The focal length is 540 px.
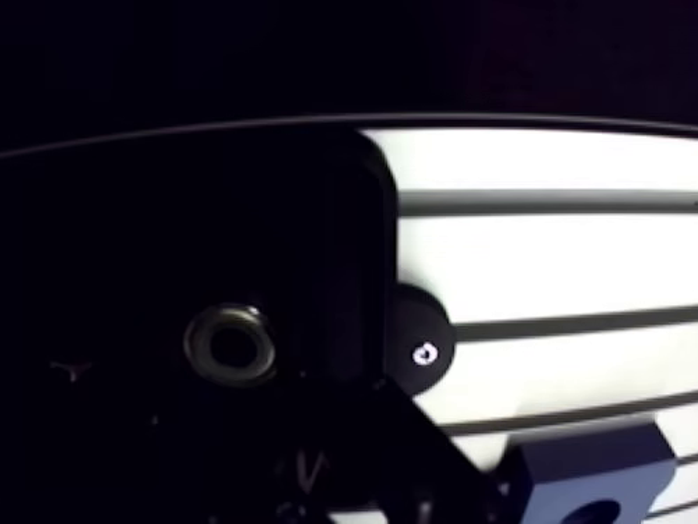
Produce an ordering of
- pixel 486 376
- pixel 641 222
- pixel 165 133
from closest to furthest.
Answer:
pixel 165 133 → pixel 641 222 → pixel 486 376

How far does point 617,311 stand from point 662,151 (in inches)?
2.58

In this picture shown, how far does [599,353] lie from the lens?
197mm

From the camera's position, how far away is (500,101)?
0.502 ft

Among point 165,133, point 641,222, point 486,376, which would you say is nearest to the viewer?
point 165,133

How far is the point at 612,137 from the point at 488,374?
3.92 inches

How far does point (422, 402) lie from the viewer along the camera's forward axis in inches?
8.02

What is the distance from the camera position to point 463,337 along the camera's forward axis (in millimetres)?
193

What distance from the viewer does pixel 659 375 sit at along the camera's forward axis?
20.6 cm

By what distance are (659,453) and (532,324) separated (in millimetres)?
97

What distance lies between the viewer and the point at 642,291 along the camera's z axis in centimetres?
18.5

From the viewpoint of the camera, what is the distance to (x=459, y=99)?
0.153 metres

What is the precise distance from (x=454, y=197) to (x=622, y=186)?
6.0 cm

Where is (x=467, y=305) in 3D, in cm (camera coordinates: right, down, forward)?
(4.2, 1.5, 18.4)

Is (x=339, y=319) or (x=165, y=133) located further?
(x=339, y=319)

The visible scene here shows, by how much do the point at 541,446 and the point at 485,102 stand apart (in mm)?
150

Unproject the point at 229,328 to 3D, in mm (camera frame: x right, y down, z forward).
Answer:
(-39, 21, 170)

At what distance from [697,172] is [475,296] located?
3.81 inches

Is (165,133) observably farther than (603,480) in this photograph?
No

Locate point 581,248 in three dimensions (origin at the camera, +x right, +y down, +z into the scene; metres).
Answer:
(0.082, -0.005, 0.175)

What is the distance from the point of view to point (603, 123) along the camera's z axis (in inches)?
6.15

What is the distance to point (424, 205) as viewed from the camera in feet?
0.555

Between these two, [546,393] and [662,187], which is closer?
[662,187]
